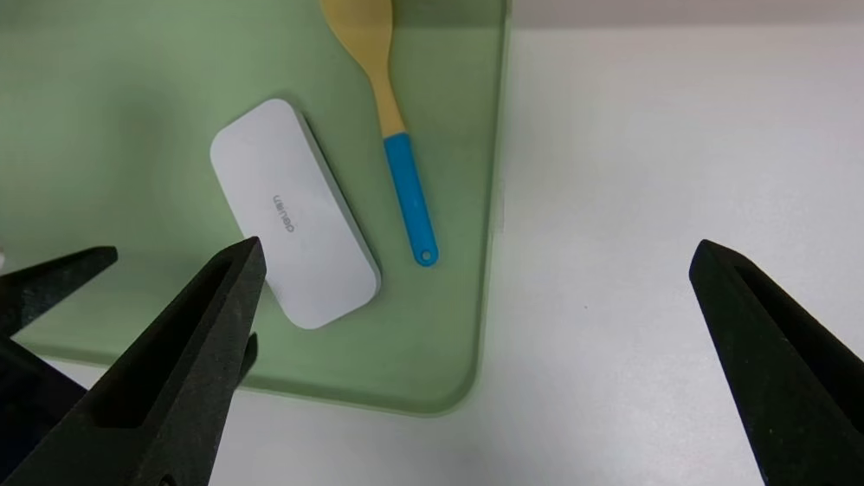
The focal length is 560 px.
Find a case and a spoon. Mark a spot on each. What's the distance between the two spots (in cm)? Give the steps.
Case: pixel (292, 216), depth ~ 32.0 cm
Spoon: pixel (392, 115), depth ~ 32.4 cm
Difference across the image ~ 8.2 cm
Depth difference = 32.4 - 32.0 = 0.4 cm
Total distance = sqrt(difference across the image**2 + depth difference**2) = sqrt(8.2**2 + 0.4**2) = 8.2 cm
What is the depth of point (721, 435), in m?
0.312
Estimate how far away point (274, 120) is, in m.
0.323
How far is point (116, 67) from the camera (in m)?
0.373
